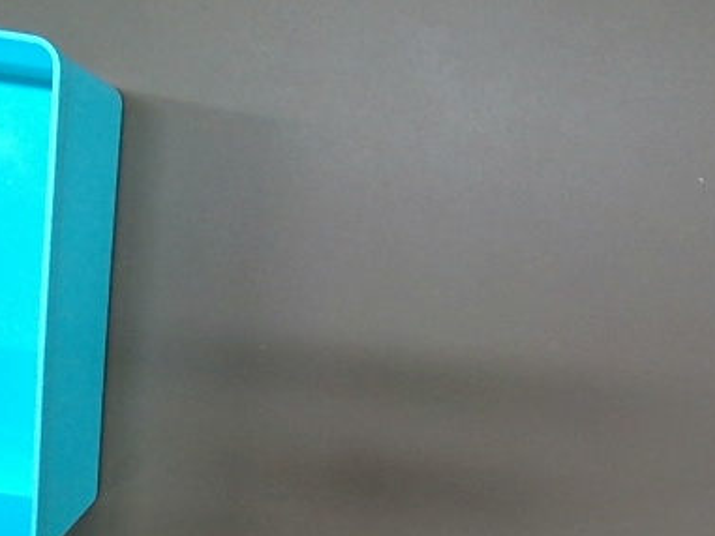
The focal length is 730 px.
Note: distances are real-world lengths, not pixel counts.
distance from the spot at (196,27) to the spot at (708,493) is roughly 48.9 cm
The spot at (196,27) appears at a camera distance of 51.6 cm.
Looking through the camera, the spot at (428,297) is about 51.2 cm away.
